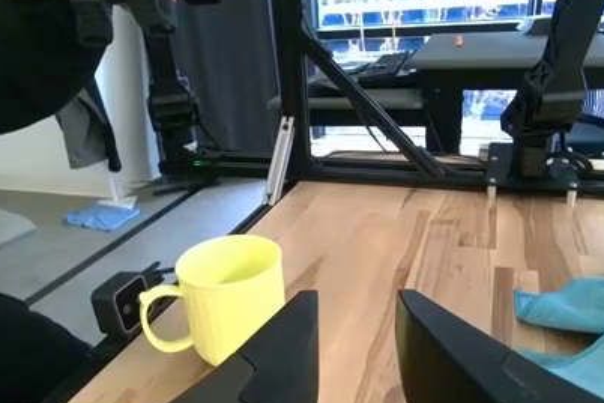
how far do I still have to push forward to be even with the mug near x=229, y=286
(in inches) 9.0 in from the fingertips.
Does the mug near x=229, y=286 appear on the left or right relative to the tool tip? Looks like left.
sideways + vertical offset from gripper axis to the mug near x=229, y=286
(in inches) Go 3.0 in to the left and 4.4 in down.
